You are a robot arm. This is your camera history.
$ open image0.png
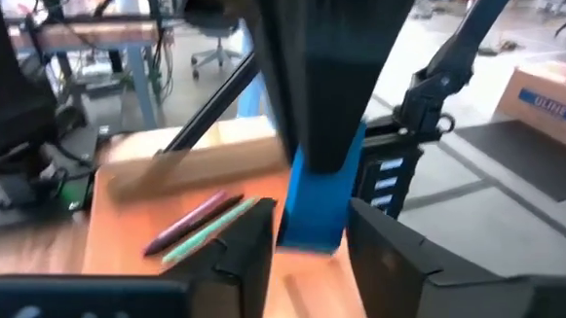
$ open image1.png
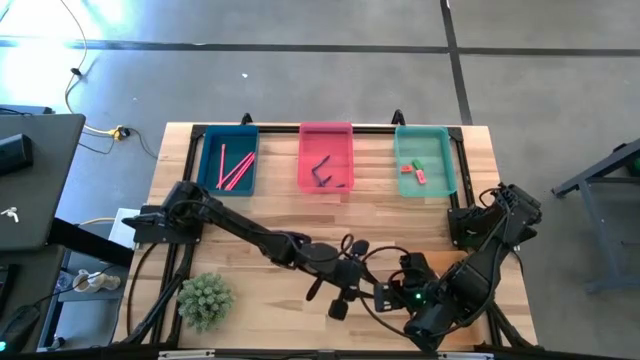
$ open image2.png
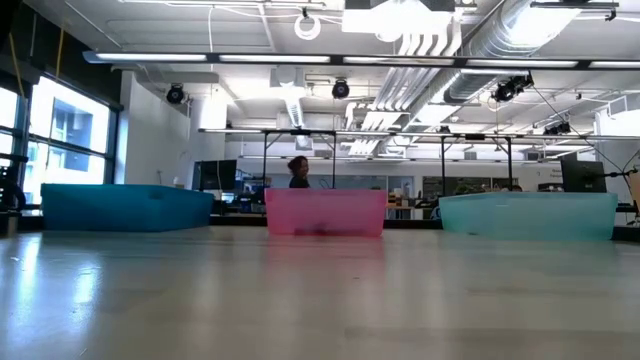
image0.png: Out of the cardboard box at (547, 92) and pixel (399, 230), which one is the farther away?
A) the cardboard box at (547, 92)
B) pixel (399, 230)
A)
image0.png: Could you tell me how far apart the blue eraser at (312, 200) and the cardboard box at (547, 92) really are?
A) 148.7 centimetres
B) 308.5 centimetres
B)
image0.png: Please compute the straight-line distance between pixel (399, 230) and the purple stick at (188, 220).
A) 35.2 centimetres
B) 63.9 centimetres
A)
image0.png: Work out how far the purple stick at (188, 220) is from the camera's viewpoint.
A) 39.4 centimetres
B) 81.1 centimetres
A)
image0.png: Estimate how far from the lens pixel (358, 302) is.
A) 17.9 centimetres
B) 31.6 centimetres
B)
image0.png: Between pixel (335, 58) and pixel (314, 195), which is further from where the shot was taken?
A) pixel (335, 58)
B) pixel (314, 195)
B)
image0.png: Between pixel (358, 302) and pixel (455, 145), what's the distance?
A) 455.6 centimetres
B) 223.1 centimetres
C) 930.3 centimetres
B)
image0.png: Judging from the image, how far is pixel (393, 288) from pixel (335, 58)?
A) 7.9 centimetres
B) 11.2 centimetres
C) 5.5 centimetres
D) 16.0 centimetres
C)
